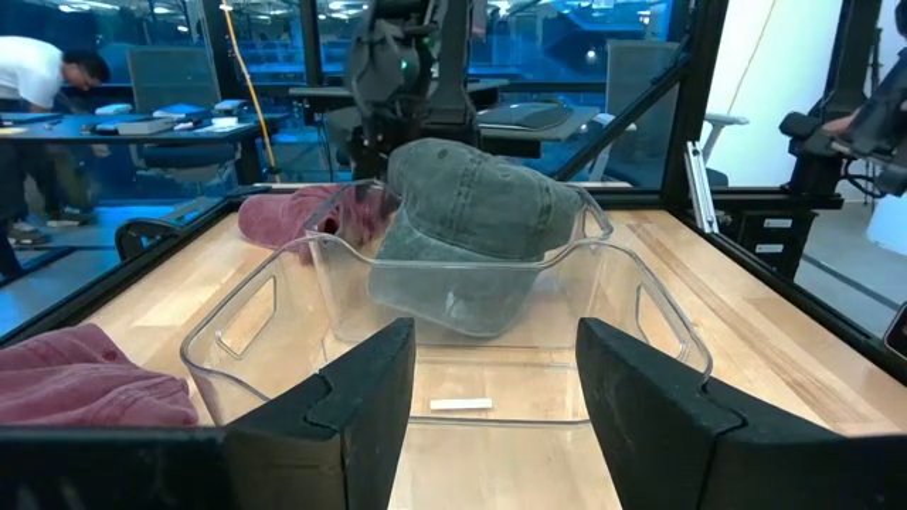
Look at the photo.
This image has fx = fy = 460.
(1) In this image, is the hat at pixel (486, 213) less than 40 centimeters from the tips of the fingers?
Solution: Yes.
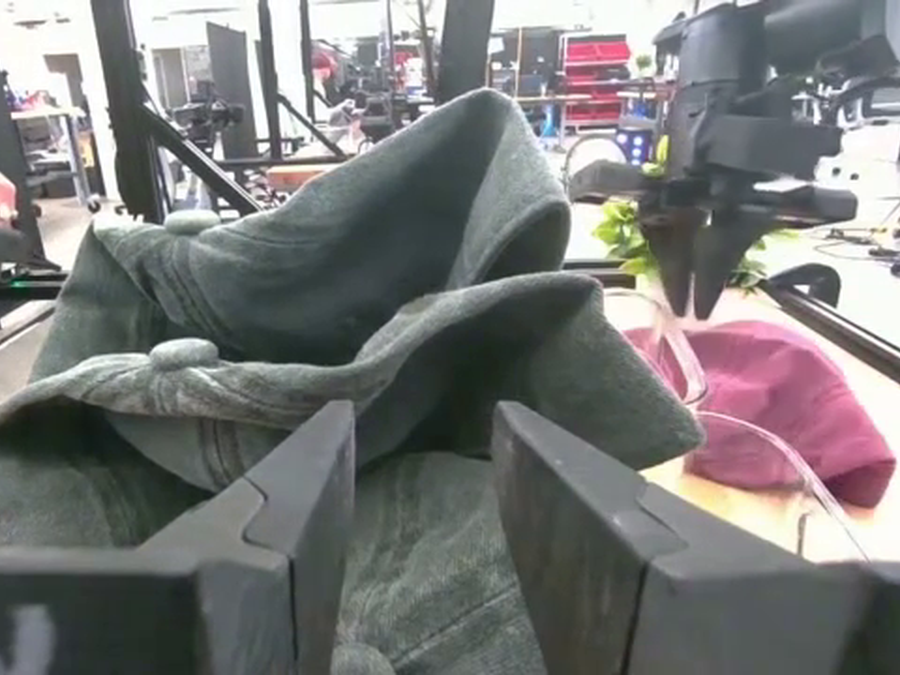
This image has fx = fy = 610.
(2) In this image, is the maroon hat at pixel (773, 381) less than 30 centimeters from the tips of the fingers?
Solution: No.
